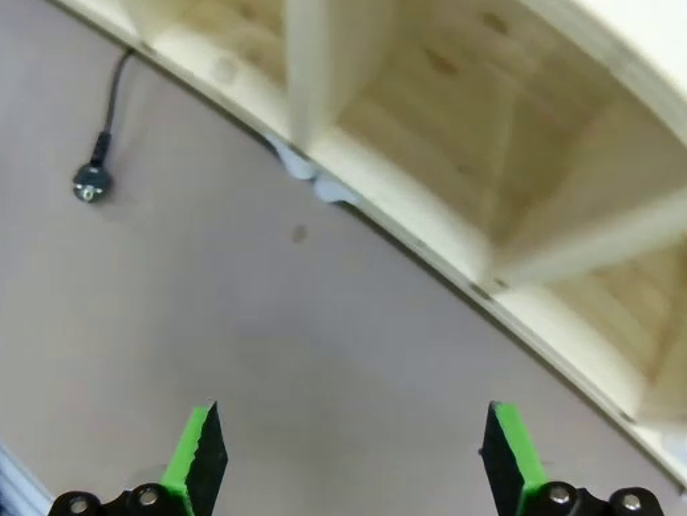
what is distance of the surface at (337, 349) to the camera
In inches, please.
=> 16.7
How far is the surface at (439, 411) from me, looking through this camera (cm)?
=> 42.2
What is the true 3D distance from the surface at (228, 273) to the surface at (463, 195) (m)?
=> 0.218
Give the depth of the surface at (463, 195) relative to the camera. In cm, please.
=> 39.1
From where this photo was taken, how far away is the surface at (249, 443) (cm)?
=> 40.0
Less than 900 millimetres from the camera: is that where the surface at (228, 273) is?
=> Yes
